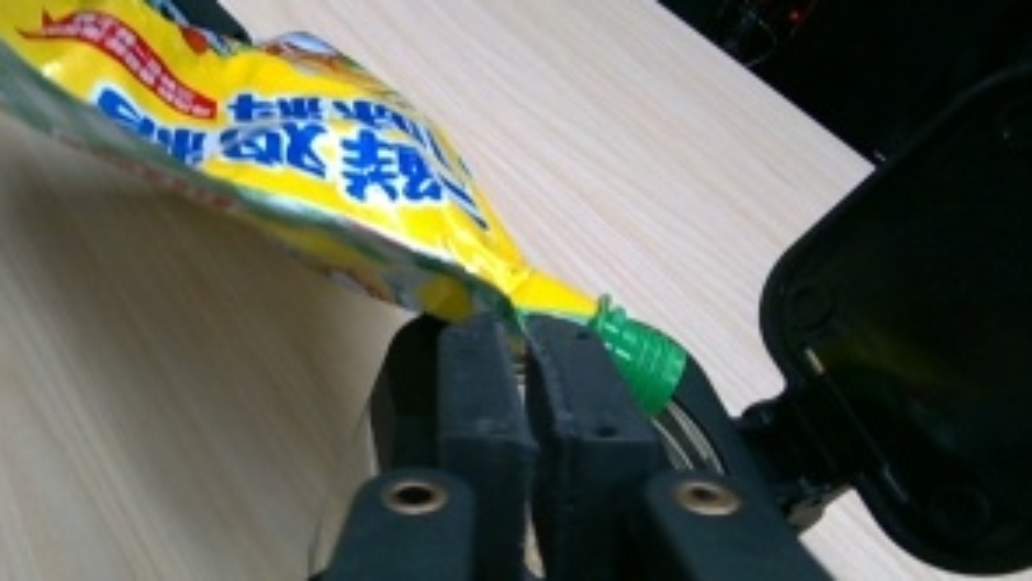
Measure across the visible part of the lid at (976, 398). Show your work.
Real size ≈ 8.3 cm
Opposite edges: (976, 92), (976, 572)
Size in the image = 572 - 92 = 480 px
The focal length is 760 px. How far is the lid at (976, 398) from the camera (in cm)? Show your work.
Depth = focal length · real size / size in the image = 760 · 8.3 / 480 = 13.1 cm
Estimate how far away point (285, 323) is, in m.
0.25
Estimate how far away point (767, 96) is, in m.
0.54
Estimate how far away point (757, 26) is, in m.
1.80
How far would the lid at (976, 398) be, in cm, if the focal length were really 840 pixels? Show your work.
Depth = focal length · real size / size in the image = 840 · 8.3 / 480 = 14.5 cm
